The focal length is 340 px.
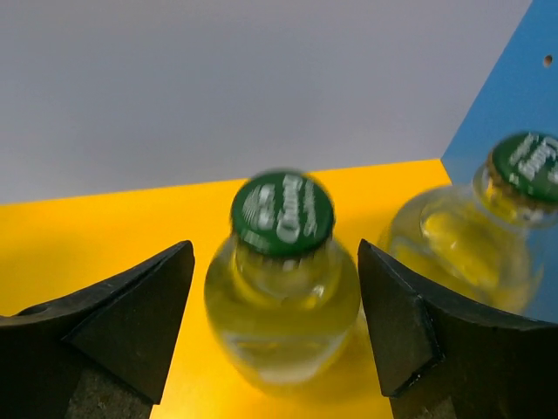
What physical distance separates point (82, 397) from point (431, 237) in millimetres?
120

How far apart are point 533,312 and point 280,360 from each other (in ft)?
0.656

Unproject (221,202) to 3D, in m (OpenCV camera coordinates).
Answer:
(-0.054, -0.004, 0.287)

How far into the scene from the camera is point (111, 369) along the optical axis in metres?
0.081

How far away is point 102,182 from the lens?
0.911 ft

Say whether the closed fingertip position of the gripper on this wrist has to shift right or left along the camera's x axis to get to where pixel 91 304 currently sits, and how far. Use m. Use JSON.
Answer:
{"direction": "left", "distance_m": 0.040}

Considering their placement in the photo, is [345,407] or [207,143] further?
[207,143]

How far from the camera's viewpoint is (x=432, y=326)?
0.071m

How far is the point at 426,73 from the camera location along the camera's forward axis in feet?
0.772

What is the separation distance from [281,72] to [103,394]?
19.5cm

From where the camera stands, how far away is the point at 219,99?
23.0 centimetres

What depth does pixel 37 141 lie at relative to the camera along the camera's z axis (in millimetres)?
236

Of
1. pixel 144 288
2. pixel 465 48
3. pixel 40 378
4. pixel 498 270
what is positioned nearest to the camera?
pixel 40 378

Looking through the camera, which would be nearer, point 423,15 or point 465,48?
point 423,15

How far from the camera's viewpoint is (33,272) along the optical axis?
25.2 centimetres

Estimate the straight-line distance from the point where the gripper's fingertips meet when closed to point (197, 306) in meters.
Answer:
0.119

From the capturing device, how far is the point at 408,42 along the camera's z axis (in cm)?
21.3

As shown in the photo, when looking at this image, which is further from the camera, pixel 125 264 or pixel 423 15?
pixel 125 264

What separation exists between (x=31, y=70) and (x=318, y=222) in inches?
7.99

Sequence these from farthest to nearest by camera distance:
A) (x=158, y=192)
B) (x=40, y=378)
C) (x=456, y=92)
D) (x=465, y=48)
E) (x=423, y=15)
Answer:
(x=158, y=192)
(x=456, y=92)
(x=465, y=48)
(x=423, y=15)
(x=40, y=378)

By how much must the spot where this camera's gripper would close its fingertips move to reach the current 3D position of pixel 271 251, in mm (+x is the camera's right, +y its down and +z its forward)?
(2, -7, -61)

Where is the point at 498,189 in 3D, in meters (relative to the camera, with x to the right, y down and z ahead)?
(0.064, -0.005, 0.103)

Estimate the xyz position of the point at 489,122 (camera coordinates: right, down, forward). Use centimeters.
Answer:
(15.0, -6.3, 25.0)

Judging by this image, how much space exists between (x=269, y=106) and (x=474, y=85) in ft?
0.498

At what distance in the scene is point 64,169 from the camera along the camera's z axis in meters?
0.261

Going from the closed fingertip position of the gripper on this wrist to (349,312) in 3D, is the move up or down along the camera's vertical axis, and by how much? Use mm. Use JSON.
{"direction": "down", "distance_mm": 20}
